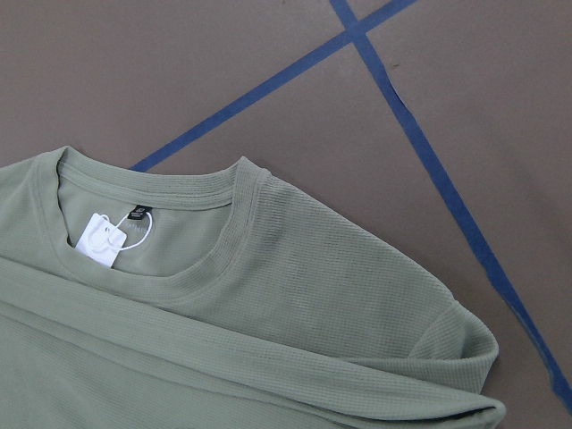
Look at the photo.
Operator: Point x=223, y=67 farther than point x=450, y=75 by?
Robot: 50 mm
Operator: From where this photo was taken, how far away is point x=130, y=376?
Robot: 314 mm
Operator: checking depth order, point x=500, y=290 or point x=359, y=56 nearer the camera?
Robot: point x=500, y=290
